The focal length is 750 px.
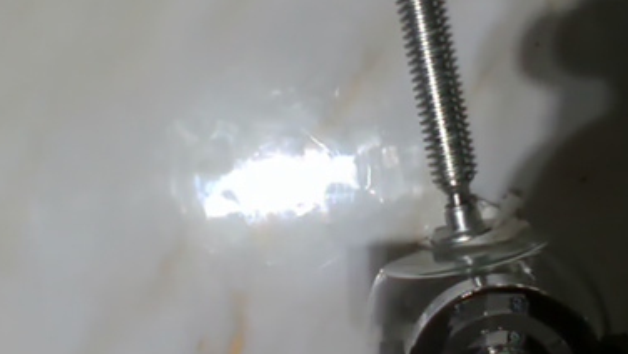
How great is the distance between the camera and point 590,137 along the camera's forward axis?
269mm

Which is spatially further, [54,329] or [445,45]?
[54,329]

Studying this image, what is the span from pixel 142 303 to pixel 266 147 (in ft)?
0.25

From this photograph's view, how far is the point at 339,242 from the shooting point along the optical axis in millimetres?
281

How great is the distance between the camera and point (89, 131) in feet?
0.94

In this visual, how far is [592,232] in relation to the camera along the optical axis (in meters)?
0.27

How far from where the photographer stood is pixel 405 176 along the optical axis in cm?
27.7

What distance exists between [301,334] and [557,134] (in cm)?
12.1

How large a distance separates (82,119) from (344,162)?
0.322ft

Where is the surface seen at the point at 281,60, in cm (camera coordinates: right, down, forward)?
(-1.2, -4.3, 27.9)

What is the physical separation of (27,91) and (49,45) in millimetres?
19

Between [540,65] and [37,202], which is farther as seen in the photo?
[37,202]

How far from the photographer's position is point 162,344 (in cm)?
29.0

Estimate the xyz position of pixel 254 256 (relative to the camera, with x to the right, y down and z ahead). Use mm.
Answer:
(-22, 30, 284)

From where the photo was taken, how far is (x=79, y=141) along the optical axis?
288 millimetres

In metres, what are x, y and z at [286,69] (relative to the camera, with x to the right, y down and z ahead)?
(-0.010, -0.040, 0.279)

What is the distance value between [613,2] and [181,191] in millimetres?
172

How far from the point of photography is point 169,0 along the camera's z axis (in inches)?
11.09

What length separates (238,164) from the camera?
0.928 ft

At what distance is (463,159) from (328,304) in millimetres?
74
